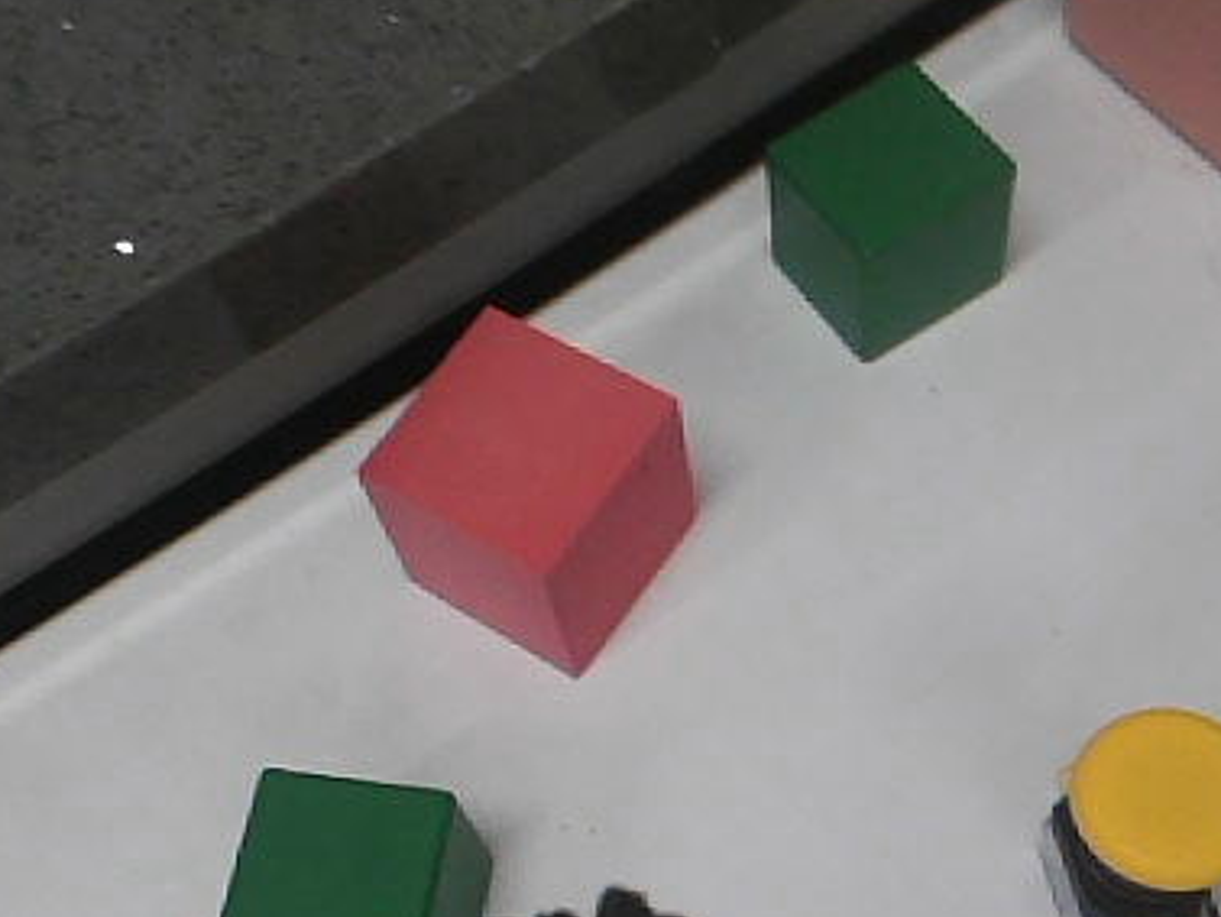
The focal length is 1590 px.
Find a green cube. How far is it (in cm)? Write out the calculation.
Location: (885, 192)
Edges: (787, 273), (996, 143)
Apparent span = sqrt((996 - 787)^2 + (273 - 143)^2) = 246 px
True span: about 6.7 cm
Depth = focal length * true span / apparent span = 1590 * 6.7 / 246 = 43.3 cm
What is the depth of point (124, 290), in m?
0.38
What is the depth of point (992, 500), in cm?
42.6
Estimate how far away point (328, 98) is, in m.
0.39
